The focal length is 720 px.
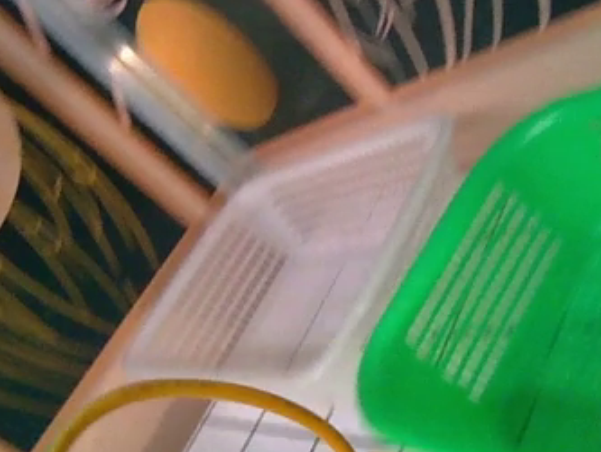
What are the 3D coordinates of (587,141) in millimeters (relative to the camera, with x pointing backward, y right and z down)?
(-471, 194, -57)

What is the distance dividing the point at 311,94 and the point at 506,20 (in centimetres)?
24.3

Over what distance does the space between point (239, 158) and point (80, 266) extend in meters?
0.229

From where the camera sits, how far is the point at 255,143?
0.866m

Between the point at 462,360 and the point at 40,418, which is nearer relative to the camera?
the point at 462,360

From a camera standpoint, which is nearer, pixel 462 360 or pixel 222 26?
pixel 462 360

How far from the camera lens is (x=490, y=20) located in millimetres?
558

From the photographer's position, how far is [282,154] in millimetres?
851

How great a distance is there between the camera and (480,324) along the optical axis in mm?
471

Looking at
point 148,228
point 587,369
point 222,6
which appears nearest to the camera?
point 587,369

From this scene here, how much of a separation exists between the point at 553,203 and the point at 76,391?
0.532 meters

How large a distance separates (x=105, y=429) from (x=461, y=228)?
0.486 metres

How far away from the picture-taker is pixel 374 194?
2.288ft

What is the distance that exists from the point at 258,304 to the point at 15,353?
0.838 ft

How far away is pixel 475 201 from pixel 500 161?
35 mm

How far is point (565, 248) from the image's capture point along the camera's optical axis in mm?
498

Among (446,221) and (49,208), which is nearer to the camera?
(446,221)

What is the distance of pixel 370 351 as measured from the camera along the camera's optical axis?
1.454ft

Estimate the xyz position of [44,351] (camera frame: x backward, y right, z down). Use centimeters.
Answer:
(-75.5, -26.6, 13.1)

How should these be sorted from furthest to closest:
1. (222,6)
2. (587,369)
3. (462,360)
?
(222,6), (462,360), (587,369)

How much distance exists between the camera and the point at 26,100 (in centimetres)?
78.0

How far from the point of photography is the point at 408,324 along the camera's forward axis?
0.451 m

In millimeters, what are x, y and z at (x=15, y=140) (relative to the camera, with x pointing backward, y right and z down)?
(-768, -299, -90)
